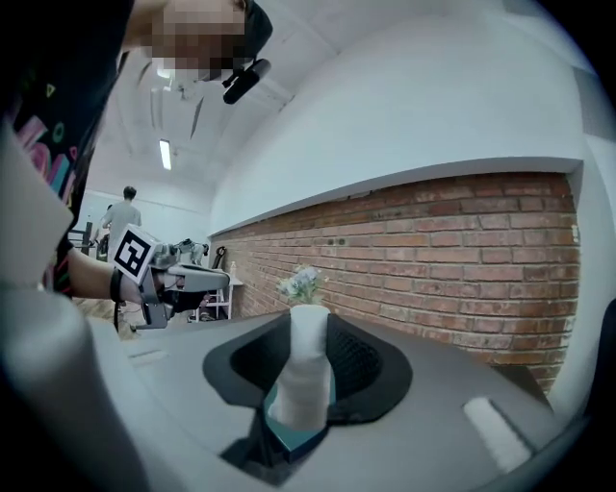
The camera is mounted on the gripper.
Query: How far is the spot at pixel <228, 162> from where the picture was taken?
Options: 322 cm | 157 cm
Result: 322 cm
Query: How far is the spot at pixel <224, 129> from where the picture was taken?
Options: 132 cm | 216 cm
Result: 216 cm
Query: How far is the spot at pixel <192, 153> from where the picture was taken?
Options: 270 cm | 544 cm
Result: 270 cm
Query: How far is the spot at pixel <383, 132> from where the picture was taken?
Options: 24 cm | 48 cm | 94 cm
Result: 48 cm
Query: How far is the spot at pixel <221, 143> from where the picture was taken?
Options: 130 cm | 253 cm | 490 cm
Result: 253 cm
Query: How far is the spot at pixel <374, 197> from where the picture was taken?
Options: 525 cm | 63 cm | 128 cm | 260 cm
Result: 63 cm
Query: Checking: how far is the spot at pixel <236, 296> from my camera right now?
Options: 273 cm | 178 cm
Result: 178 cm
